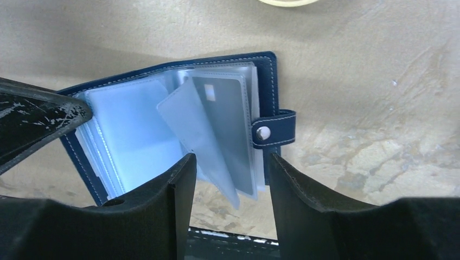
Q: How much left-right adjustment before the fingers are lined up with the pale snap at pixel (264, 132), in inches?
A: right: 0.8
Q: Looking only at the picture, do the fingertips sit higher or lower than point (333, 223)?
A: higher
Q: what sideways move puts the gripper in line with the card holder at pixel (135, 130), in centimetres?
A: left: 6.5
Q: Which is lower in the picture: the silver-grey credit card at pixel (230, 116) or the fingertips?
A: the fingertips
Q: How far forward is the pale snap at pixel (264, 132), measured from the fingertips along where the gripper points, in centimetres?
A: 1.5
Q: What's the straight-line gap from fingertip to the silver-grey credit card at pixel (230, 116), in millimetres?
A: 27
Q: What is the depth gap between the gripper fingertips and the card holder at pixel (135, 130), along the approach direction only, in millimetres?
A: 20
